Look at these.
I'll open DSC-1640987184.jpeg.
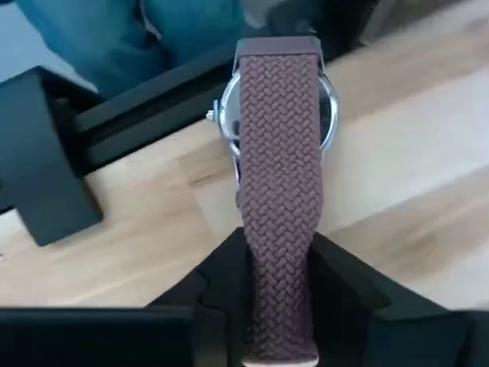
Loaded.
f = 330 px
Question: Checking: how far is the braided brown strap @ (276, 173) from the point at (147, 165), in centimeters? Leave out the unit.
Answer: 4.8

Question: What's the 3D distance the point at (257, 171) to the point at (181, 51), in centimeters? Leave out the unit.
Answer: 5.5

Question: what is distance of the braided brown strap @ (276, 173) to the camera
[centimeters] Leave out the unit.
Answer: 9.3

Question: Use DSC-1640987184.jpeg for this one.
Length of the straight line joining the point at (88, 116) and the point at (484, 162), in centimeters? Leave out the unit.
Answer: 13.3

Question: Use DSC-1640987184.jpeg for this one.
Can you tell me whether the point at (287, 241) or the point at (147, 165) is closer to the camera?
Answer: point at (287, 241)

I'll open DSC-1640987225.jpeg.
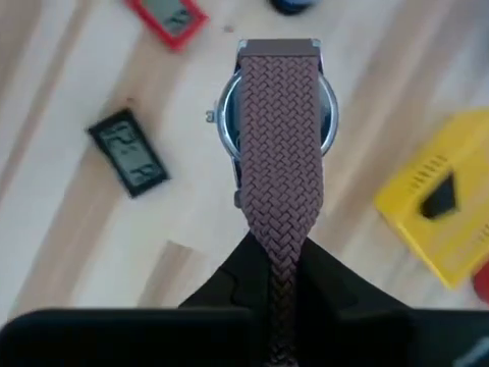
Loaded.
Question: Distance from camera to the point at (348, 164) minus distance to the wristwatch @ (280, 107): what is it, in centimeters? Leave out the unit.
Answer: 22.4

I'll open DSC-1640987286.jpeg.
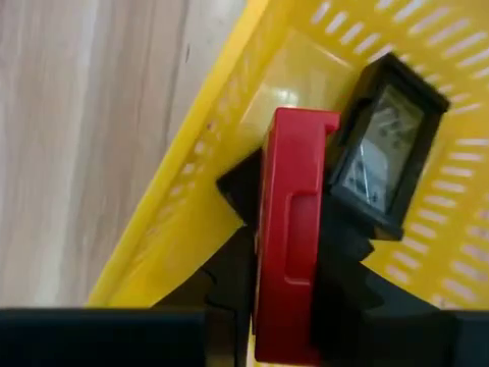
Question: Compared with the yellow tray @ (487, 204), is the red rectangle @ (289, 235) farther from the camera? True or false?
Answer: False

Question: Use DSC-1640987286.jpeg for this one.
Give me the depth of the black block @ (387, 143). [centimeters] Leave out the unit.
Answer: 12.2

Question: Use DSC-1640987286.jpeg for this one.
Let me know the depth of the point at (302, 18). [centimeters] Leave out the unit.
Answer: 12.8

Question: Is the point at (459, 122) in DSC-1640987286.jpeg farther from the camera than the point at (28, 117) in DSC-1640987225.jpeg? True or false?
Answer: False

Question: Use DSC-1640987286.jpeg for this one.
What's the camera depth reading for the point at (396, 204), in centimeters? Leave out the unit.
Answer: 11.8

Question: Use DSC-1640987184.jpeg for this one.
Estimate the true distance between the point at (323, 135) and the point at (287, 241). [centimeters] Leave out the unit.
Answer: 3.5

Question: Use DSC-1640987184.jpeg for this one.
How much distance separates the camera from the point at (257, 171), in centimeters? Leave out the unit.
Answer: 9.3

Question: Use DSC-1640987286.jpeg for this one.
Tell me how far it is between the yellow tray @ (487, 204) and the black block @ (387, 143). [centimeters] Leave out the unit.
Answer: 4.0

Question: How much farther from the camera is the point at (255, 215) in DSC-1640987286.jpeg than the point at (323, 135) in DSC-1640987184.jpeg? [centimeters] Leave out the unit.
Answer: 2.3

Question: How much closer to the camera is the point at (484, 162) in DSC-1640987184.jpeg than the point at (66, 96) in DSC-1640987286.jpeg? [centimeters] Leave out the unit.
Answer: 2.3

